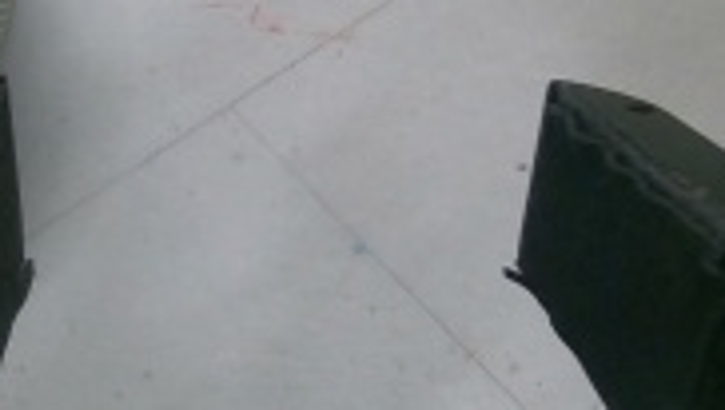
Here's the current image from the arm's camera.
[request] Let me know the depth of the spot at [591, 292].
Options: 0.104 m | 0.058 m | 0.033 m
[reply] 0.104 m
[request] Which is the more distant of the spot at [444, 1] and the spot at [292, 197]?
Options: the spot at [292, 197] | the spot at [444, 1]
[reply] the spot at [444, 1]
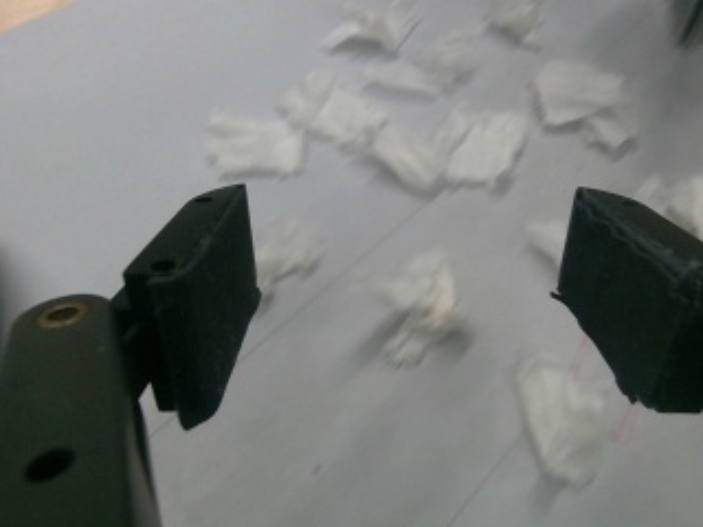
[request] Let me know the depth of the scraps at [451, 141].
Options: 0.116 m | 0.864 m | 0.227 m | 0.443 m
[reply] 0.227 m
[request] Which is the more distant of the spot at [587, 121] and the spot at [664, 47]?
Options: the spot at [587, 121] | the spot at [664, 47]
[reply] the spot at [664, 47]
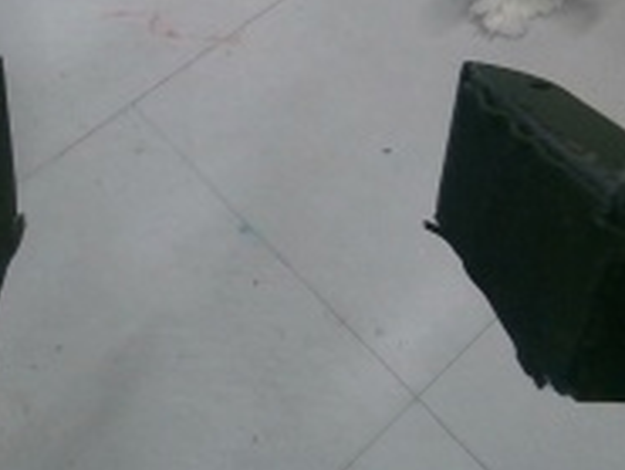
[request] Let me know the depth of the spot at [606, 265].
Options: 0.231 m | 0.051 m | 0.084 m | 0.139 m
[reply] 0.084 m
[request] Which is the more distant of the spot at [72, 224] and the spot at [603, 292]?
Options: the spot at [603, 292] | the spot at [72, 224]
[reply] the spot at [72, 224]
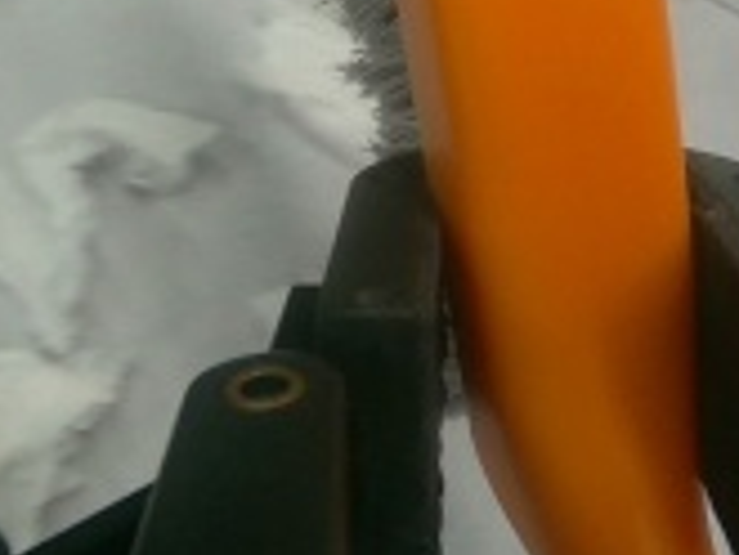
[request] Let me know the depth of the spot at [620, 123].
Options: 0.082 m | 0.039 m
[reply] 0.082 m
[request] Which is the more distant of the spot at [109, 400] and the orange handle at [539, 91]?
Options: the orange handle at [539, 91] | the spot at [109, 400]
[reply] the spot at [109, 400]
